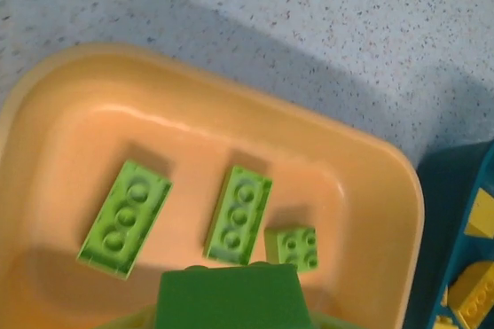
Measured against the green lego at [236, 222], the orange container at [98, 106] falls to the left in the image.
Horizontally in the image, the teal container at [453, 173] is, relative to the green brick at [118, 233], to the right.
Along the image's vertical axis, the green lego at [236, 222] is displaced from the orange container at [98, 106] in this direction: down.
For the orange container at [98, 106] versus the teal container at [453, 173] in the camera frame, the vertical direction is up.
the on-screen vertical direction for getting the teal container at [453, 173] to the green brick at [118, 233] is down
